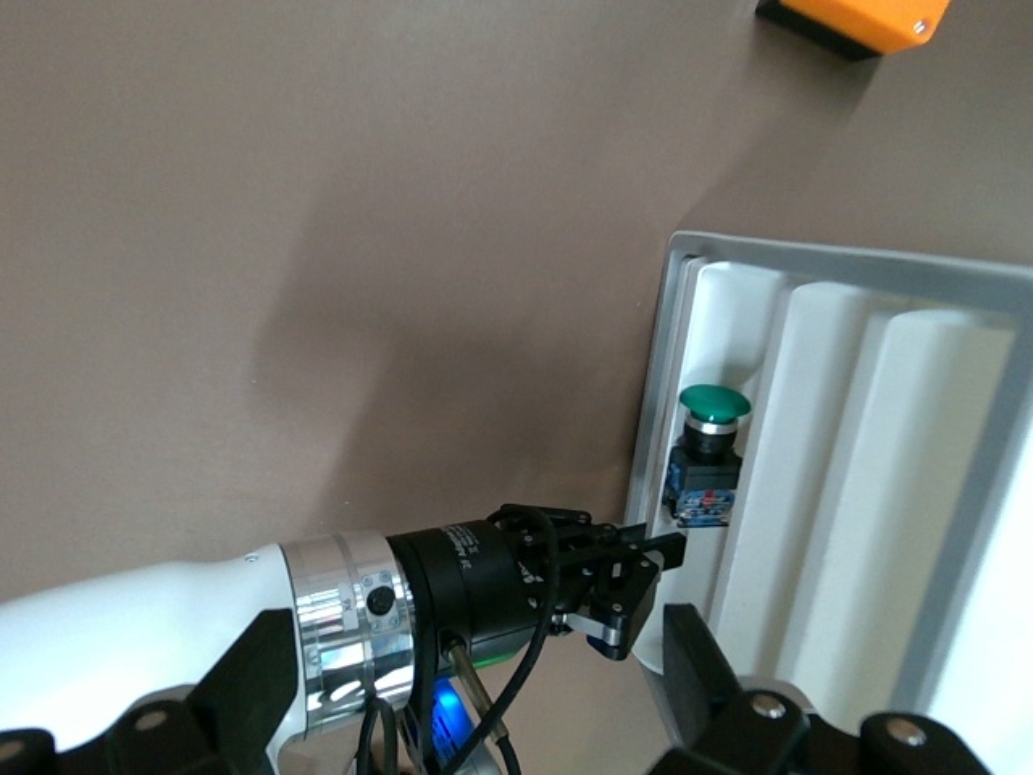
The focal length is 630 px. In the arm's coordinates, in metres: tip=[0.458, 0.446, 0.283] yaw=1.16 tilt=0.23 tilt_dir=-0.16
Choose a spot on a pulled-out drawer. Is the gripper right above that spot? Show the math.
Pulled-out drawer: at (841, 420)
Going straight down, the gripper lands at: (476, 343)
Error right in the picture: about 0.141 m
Error up in the picture: about 0.020 m, after correcting for the viewing angle (in raw pixels, the point is below the landing spot)
Picture right, in the arm's axes = (cos(yaw), sin(yaw)) = (cos(1.16), sin(1.16)) = (0.399, 0.917)
Picture up, in the arm's axes = (-sin(yaw), cos(yaw)) = (-0.917, 0.399)
Move = error right * picture right + error up * picture up = 0.141 * (0.399, 0.917) + 0.020 * (-0.917, 0.399) = (0.038, 0.137) m
New position = tip + move = (0.458, 0.446) + (0.038, 0.137) = (0.496, 0.583) m
Distance to move = sqrt(0.038^2 + 0.137^2) = 0.142 m
Lined up (within 0.02 m)? 0.142 >= 0.02, so no
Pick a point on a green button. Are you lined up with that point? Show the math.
Green button: at (707, 457)
Going straight down, the gripper lands at: (476, 343)
Error right in the picture: about 0.124 m
Error up in the picture: about -0.036 m
Picture right, in the arm's axes = (cos(yaw), sin(yaw)) = (cos(1.16), sin(1.16)) = (0.399, 0.917)
Picture up, in the arm's axes = (-sin(yaw), cos(yaw)) = (-0.917, 0.399)
Move = error right * picture right + error up * picture up = 0.124 * (0.399, 0.917) + (-0.036) * (-0.917, 0.399) = (0.082, 0.099) m
New position = tip + move = (0.458, 0.446) + (0.082, 0.099) = (0.540, 0.545) m
Distance to move = sqrt(0.082^2 + 0.099^2) = 0.129 m
Lined up (within 0.02 m)? 0.129 >= 0.02, so no
